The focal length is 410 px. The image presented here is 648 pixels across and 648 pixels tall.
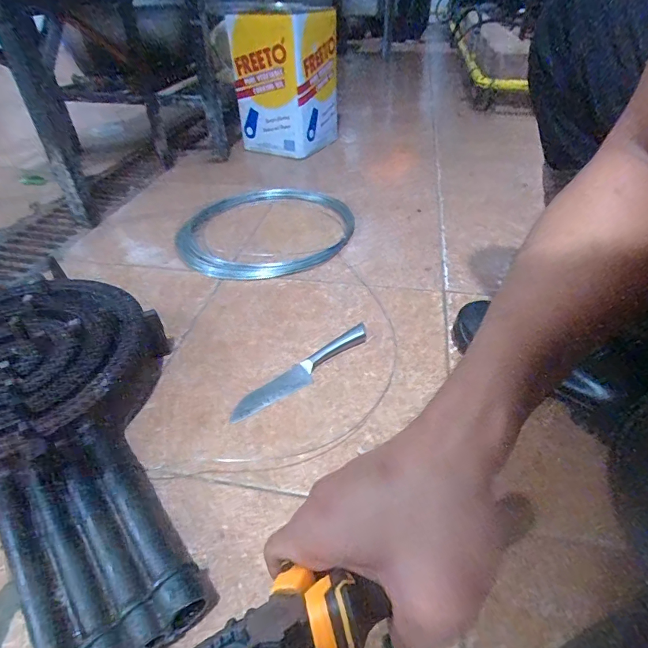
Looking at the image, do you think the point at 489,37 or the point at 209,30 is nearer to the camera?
the point at 209,30

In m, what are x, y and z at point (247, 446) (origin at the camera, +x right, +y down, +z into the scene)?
(-0.093, 0.147, 0.490)

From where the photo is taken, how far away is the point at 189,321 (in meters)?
0.665

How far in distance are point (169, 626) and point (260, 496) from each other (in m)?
0.145

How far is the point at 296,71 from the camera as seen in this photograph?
44.61 inches

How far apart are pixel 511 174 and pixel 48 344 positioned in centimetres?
115.9

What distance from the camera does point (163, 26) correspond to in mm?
1146

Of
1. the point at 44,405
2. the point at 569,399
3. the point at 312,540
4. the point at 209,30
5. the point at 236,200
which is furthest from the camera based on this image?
the point at 209,30

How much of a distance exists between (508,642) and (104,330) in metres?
0.554

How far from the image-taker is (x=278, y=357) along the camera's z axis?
23.75 inches

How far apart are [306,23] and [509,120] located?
0.923 meters

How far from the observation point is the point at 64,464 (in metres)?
0.407

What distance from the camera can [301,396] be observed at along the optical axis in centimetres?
54.3

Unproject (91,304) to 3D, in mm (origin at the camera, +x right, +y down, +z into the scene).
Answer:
(-335, -29, 586)

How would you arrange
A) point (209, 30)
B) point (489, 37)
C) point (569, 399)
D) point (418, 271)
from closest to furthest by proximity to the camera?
point (569, 399) < point (418, 271) < point (209, 30) < point (489, 37)

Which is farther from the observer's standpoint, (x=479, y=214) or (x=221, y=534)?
(x=479, y=214)

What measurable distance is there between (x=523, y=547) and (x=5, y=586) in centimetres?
45.3

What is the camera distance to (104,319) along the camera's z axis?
565 millimetres

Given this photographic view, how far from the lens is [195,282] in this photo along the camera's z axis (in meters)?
0.771

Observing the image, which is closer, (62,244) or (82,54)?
(62,244)

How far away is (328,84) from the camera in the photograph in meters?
1.230

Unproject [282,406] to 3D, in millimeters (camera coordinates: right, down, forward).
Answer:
(-55, 107, 532)

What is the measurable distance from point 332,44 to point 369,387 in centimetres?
113.9
